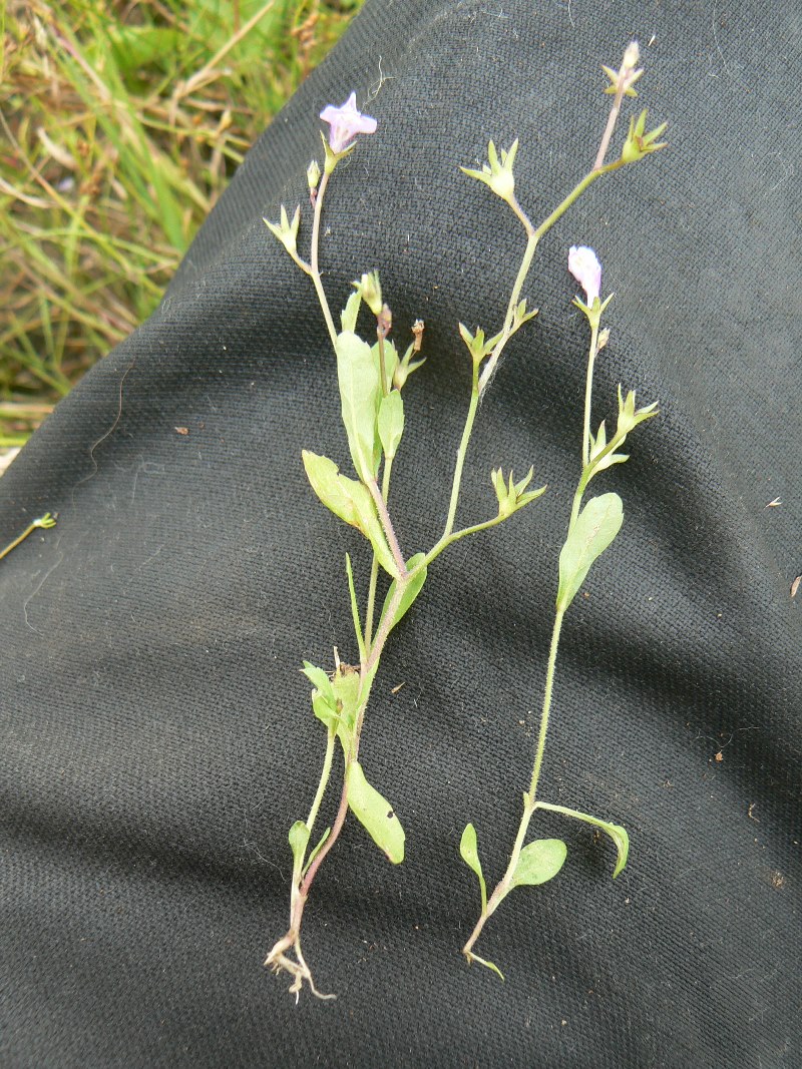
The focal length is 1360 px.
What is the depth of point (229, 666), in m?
0.324
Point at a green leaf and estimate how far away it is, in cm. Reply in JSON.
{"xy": [358, 400], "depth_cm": 28.6}
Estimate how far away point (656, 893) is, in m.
0.313
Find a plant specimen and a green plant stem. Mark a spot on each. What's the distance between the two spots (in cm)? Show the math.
Plant specimen: at (374, 523), depth ~ 28.4 cm
Green plant stem: at (547, 690), depth ~ 28.9 cm
Difference across the image ~ 5.1 cm
Depth difference = 28.9 - 28.4 = 0.5 cm
Distance = sqrt(difference across the image**2 + depth difference**2) = sqrt(5.1**2 + 0.5**2) = 5.1 cm
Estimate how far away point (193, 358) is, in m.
0.340
